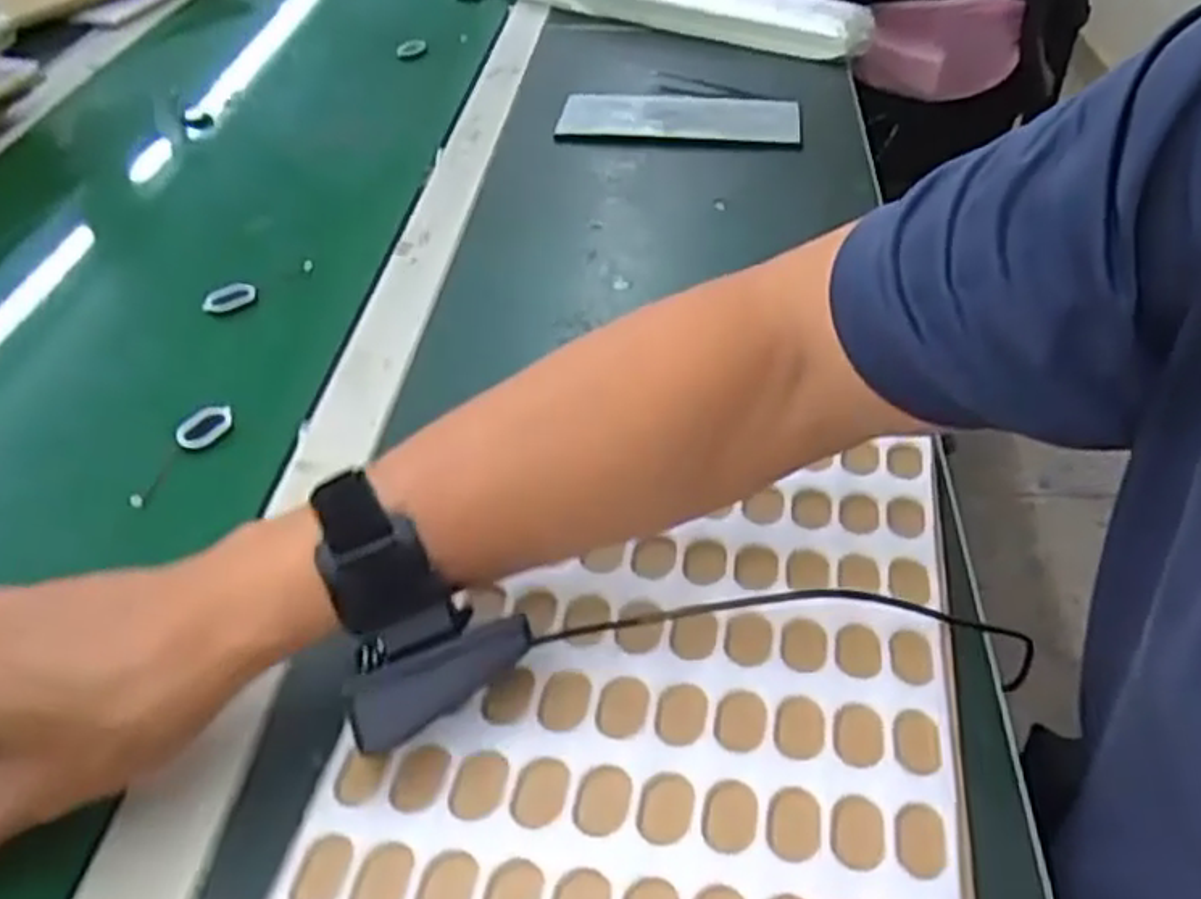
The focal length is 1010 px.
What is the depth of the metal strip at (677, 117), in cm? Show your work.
Endpoints: (559, 116), (800, 123)
Actual size ≈ 20.2 cm
Apparent size = √((800 - 559)² + (123 - 116)²) = 241 px
Distance from the camera = focal length · actual size / apparent size = 1010 · 20.2 / 241 = 84.7 cm
